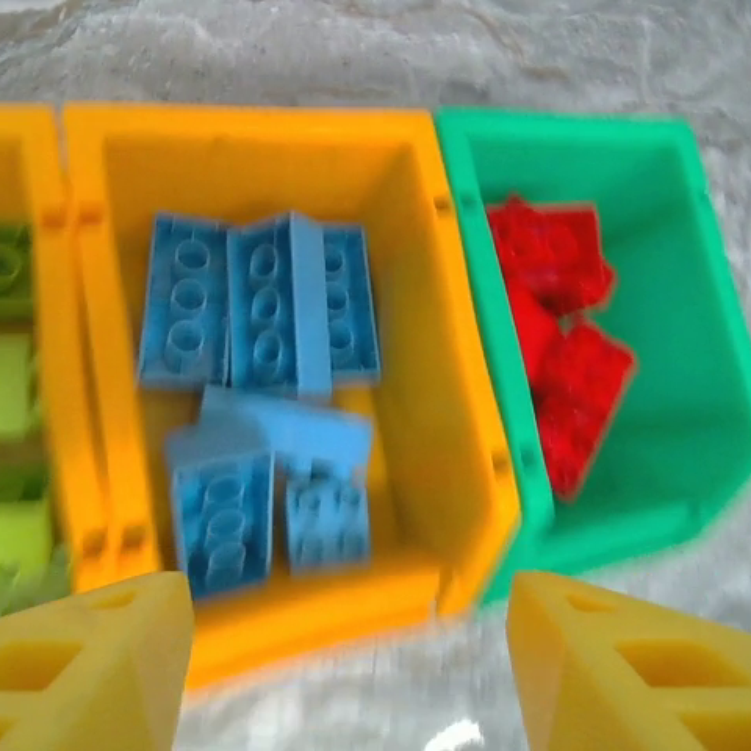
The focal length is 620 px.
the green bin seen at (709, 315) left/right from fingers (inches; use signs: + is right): 5.8
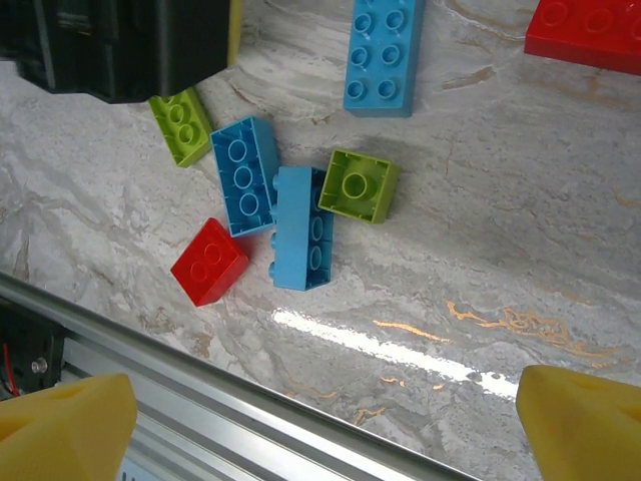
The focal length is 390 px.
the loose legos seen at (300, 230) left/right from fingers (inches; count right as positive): -0.4
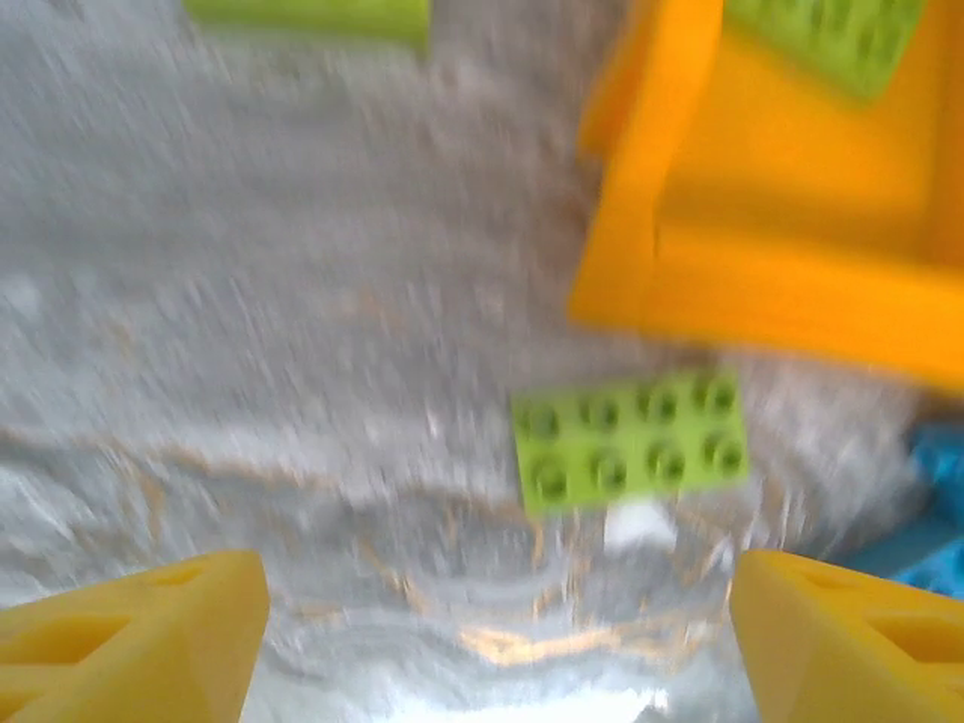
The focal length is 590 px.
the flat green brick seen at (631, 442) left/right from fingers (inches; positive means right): 1.4
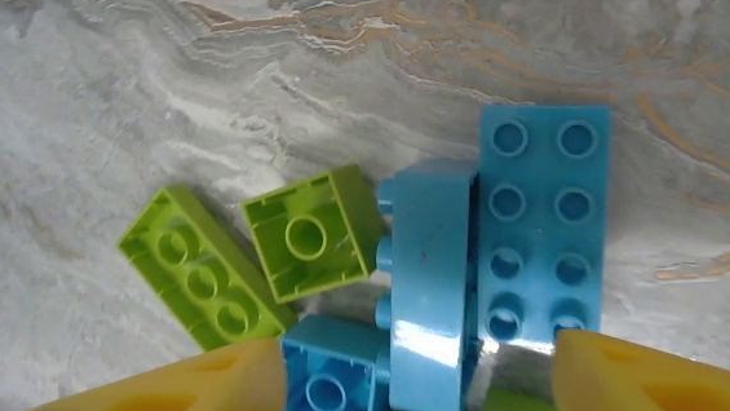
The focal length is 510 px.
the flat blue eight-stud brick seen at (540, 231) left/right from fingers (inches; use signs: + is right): 1.2
